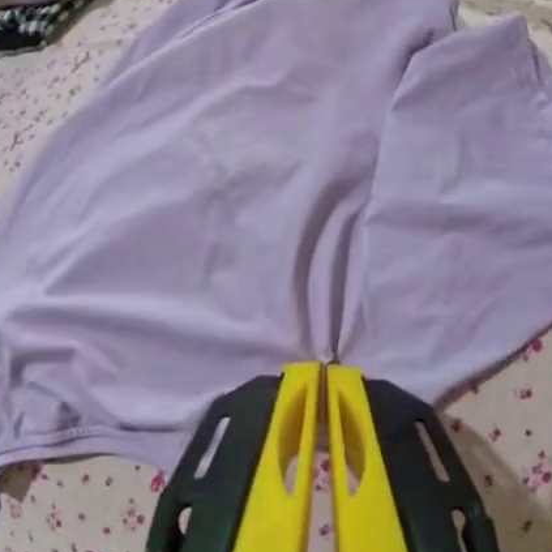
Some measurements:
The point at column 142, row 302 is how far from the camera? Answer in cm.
About 24.6cm.
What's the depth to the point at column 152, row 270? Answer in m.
About 0.256m.
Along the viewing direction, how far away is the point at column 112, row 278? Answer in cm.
About 26.3cm.
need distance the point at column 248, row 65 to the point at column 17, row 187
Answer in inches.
About 10.9in.
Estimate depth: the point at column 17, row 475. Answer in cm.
About 25.3cm.
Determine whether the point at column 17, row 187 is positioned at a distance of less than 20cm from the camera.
No.
